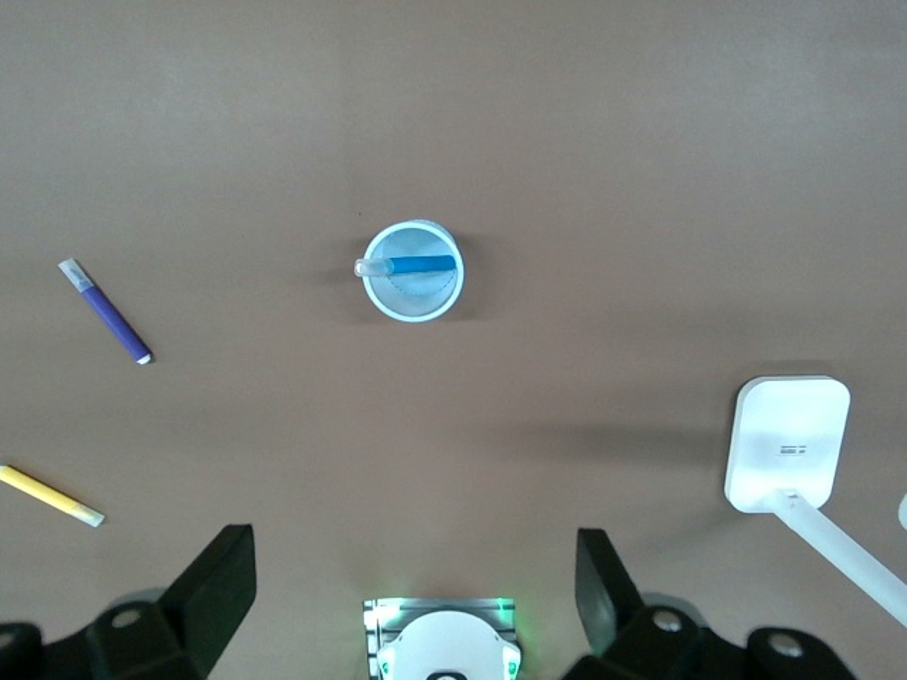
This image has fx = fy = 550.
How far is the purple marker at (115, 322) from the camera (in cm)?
56.7
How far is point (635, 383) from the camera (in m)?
0.618
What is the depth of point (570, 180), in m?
0.556
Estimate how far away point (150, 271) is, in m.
0.588
